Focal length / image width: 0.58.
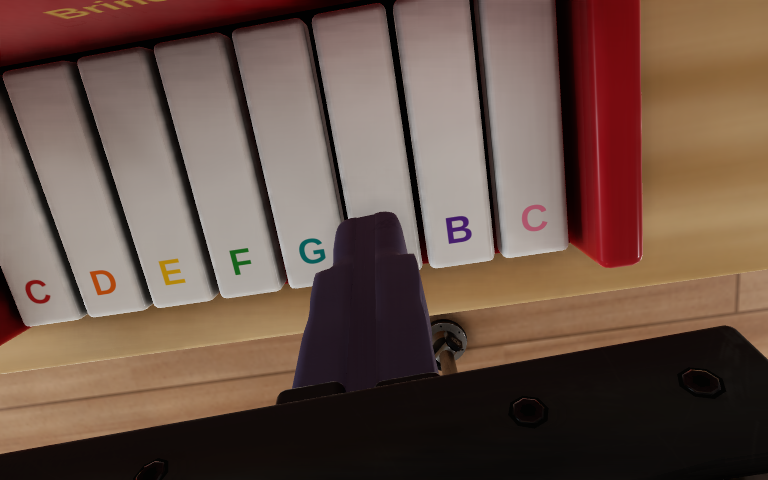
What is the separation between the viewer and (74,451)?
6.8 centimetres

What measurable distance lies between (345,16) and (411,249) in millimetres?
96

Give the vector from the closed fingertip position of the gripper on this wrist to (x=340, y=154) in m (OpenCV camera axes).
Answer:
(-0.014, -0.036, 0.036)

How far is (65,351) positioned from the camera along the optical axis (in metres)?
0.271

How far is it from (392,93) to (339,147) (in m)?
0.030

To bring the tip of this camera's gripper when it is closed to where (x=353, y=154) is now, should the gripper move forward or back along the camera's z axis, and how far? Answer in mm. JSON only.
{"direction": "forward", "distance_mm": 35}

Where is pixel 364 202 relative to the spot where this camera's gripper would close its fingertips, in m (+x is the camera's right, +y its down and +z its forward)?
(-0.005, -0.016, 0.040)

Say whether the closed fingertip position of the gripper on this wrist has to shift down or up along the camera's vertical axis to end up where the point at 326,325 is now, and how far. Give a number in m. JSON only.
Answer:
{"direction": "down", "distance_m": 0.019}

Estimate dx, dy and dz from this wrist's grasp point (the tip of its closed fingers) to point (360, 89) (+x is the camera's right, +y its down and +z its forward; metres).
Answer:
(-0.006, -0.060, 0.028)

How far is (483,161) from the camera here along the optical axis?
18.8 cm

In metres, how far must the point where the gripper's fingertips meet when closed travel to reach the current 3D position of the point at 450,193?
0.054

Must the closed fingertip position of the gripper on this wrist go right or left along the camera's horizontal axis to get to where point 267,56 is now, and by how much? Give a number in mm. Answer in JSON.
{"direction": "left", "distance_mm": 42}

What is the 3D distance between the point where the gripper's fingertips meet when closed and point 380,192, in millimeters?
44

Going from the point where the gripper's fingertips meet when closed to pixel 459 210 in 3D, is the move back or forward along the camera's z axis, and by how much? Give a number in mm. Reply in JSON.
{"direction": "forward", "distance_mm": 40}

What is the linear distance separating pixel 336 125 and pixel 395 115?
2.4 centimetres

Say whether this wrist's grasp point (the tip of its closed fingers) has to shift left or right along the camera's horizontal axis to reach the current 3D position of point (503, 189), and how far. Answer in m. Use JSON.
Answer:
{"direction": "right", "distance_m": 0.053}

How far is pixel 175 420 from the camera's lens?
1040 millimetres

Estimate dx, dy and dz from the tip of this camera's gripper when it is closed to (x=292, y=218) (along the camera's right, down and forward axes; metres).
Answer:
(-0.036, -0.010, 0.043)

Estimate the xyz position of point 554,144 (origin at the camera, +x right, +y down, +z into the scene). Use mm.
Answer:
(69, -39, 185)

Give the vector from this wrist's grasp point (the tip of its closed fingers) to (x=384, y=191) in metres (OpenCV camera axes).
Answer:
(0.004, -0.021, 0.039)
